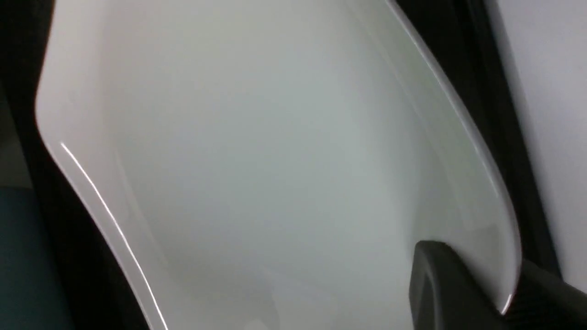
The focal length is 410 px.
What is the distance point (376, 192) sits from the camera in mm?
156

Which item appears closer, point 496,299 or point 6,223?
point 496,299

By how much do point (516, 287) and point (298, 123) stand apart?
106 mm

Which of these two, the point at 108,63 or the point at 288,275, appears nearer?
the point at 288,275

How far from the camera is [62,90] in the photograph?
26.9cm

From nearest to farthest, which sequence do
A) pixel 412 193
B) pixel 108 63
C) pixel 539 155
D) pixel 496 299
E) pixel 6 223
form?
pixel 496 299 → pixel 412 193 → pixel 539 155 → pixel 108 63 → pixel 6 223

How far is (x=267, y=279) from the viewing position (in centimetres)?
19.9

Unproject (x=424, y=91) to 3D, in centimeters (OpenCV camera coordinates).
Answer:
(4.3, -2.6, 13.9)

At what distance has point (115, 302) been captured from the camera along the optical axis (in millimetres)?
284

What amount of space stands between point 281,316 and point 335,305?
0.103ft

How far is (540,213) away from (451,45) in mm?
77

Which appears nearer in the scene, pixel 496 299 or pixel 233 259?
pixel 496 299

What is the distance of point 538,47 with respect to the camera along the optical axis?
160 millimetres

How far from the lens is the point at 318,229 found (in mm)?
177

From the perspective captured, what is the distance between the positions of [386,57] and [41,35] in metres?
0.247

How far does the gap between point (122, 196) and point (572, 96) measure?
235 mm

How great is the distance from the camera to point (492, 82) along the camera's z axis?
168 mm

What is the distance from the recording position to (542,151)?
0.165 metres

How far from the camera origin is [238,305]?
21.0 cm

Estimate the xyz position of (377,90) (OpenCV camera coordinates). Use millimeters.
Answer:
(30, -29, 149)

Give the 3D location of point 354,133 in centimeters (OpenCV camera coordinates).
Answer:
(2.3, -1.4, 15.9)

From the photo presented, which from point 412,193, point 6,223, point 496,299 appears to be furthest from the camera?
point 6,223

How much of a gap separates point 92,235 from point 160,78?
13.3 centimetres
